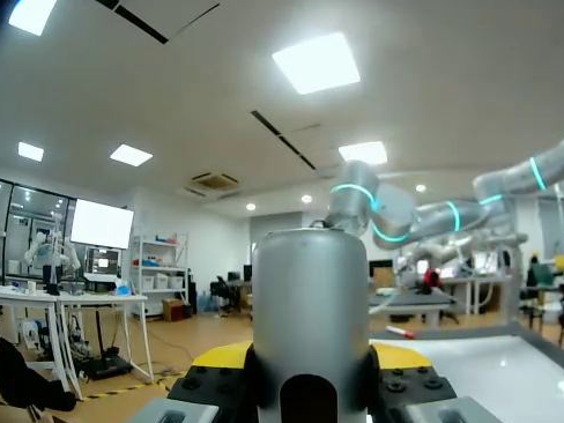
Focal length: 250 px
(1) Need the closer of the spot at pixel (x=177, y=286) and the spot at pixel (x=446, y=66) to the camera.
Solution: the spot at pixel (x=446, y=66)
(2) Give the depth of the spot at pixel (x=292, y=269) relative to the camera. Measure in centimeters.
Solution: 8 cm
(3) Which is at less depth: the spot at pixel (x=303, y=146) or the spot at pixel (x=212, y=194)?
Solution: the spot at pixel (x=303, y=146)
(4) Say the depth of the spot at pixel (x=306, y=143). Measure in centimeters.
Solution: 318 cm
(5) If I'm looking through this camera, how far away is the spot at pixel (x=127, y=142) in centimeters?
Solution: 287 cm
